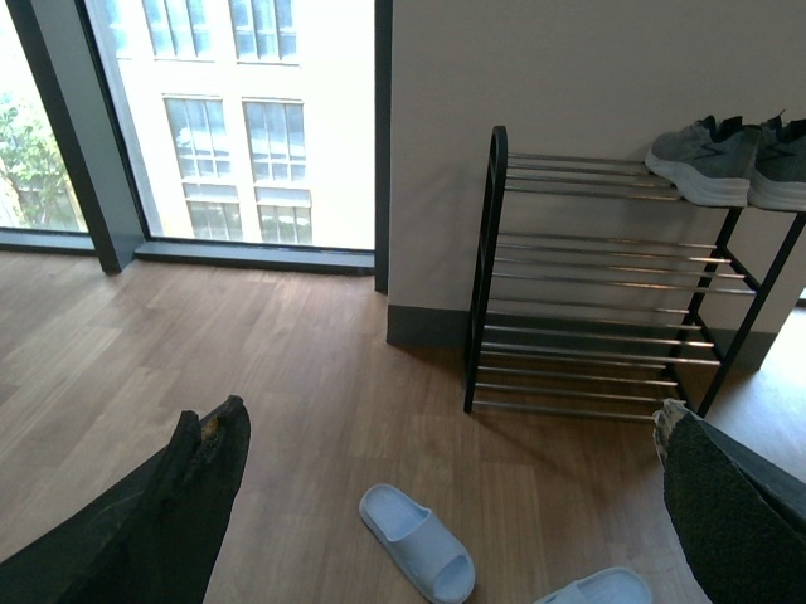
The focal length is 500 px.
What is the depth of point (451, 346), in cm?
117.6
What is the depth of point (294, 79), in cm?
127.6
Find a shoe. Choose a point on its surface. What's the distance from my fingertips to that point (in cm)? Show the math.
Where the fingertips would meet: pixel (446, 415), depth ≈ 10.2 cm
Shoe: pixel (707, 157), depth ≈ 65.9 cm
Forward = object depth − fingertip depth = 65.9 − 10.2 = 55.7 cm
Right of the fingertips ≈ 39.4 cm
Down from the fingertips ≈ -22.2 cm
Total distance = √(forward² + right² + down²) = √(55.7² + 39.4² + (-22.2)²) = 71.7 cm
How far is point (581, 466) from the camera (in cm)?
88.1
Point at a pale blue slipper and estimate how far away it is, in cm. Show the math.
Location: (418, 541)
Opposite edges: (397, 562), (441, 523)
Apparent size = √((441 − 397)² + (562 − 523)²) = 59 px
Real size ≈ 8.4 cm
Depth = focal length × real size / apparent size = 500 × 8.4 / 59 = 71.2 cm
